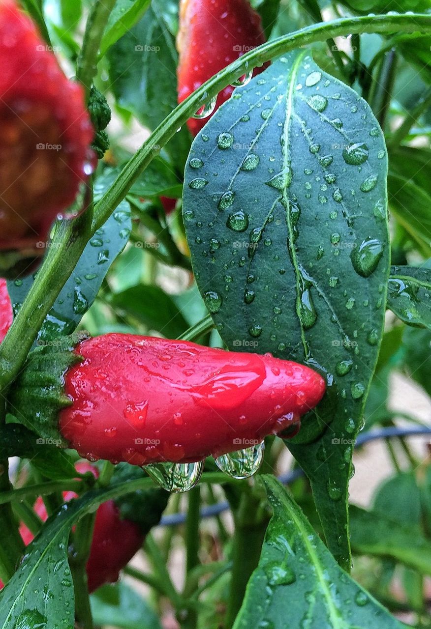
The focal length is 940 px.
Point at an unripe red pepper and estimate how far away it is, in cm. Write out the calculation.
Location: (158, 399)
Opposite edges: (12, 396), (319, 399)
Size in the image = sqrt((319 - 12)^2 + (399 - 396)^2) = 307 px
Real size: about 3.6 cm
Depth = focal length * real size / size in the image = 940 * 3.6 / 307 = 11.0 cm
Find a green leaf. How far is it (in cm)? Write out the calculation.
Location: (296, 247)
Opposite edges: (273, 66), (345, 564)
Size in the image = sqrt((345 - 273)^2 + (564 - 66)^2) = 503 px
Real size: about 6.0 cm
Depth = focal length * real size / size in the image = 940 * 6.0 / 503 = 11.2 cm
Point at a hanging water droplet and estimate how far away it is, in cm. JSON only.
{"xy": [175, 475], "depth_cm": 12.1}
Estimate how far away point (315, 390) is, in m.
0.11
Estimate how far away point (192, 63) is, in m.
0.14
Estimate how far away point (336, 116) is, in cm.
11.6
